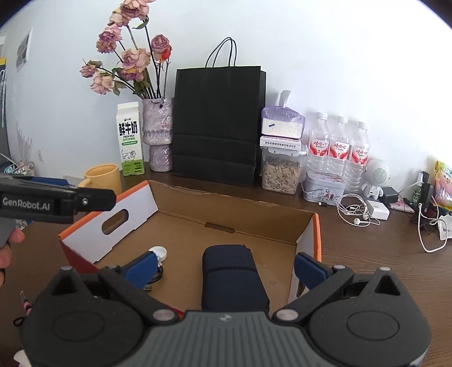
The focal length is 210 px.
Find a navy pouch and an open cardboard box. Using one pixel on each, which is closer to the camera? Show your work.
Navy pouch: at (232, 277), depth ~ 24.0 cm
Open cardboard box: at (226, 220), depth ~ 38.3 cm
Compare the depths: 24.0 < 38.3
Closer to the camera: navy pouch
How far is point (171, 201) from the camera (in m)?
0.41
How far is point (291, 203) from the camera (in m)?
0.50
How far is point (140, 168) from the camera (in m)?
0.63
